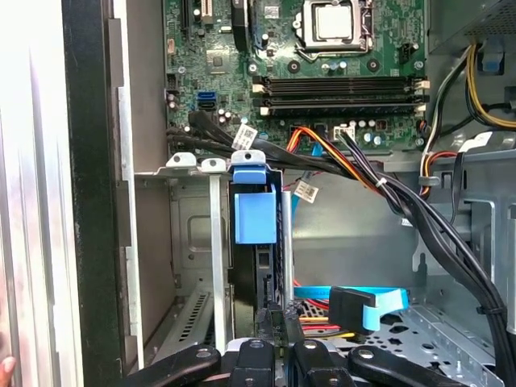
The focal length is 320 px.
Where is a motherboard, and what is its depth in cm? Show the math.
Pixel: (276, 66)
Edges: (167, 75), (424, 75)
Span in pixels = 424 - 167 = 257 px
Physical span ~ 24.0 cm
Depth = focal length * physical span / span in pixels = 320 * 24.0 / 257 = 29.9 cm
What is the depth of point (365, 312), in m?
0.113
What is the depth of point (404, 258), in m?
0.326
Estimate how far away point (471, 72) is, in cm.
27.9
